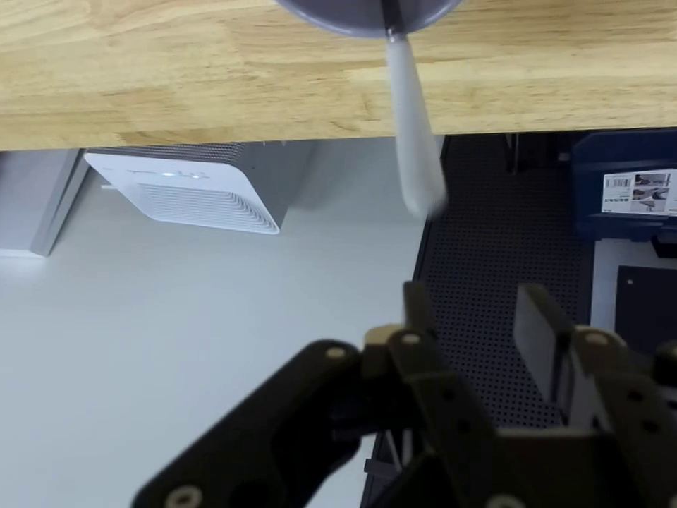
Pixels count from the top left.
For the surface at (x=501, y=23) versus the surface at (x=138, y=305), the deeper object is the surface at (x=138, y=305).
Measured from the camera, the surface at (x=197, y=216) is 113.6 cm away.
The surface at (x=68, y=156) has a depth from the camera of 149.2 cm.
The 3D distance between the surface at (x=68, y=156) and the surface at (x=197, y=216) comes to 59.5 cm.
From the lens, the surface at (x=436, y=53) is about 33.9 cm away.
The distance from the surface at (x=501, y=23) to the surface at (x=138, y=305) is 108.8 cm.
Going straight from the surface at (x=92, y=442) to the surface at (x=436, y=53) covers 107.0 cm.
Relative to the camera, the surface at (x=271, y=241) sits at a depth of 116.1 cm.
